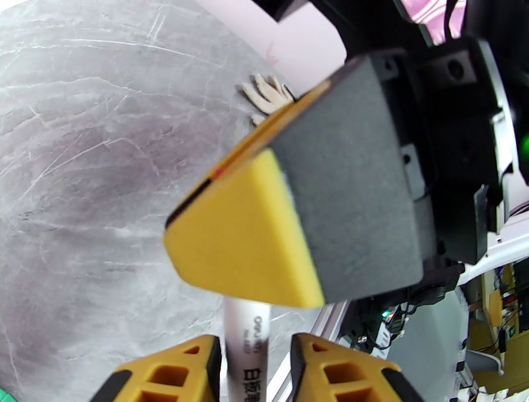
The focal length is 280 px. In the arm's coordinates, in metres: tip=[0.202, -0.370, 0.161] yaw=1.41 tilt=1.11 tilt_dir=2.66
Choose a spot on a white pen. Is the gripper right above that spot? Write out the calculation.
White pen: pixel (245, 344)
Where the gripper would land: (265, 344)
Offset right in the image ≈ -0.013 m
Offset up in the image ≈ -0.001 m
Image right, in the arm's axes = (cos(yaw), sin(yaw)) = (cos(1.41), sin(1.41)) = (0.160, 0.987)
Image up, in the arm's axes = (-sin(yaw), cos(yaw)) = (-0.987, 0.160)
Move = offset right × image right + offset up × image up = -0.013 × (0.160, 0.987) + (-0.001) × (-0.987, 0.160) = (-0.001, -0.013) m
New position = tip + move = (0.202, -0.370) + (-0.001, -0.013) = (0.201, -0.383) m
Length of the move = √((-0.001)² + (-0.013)²) = 0.013 m
Lined up (within 0.02 m)? 0.013 < 0.02, so yes
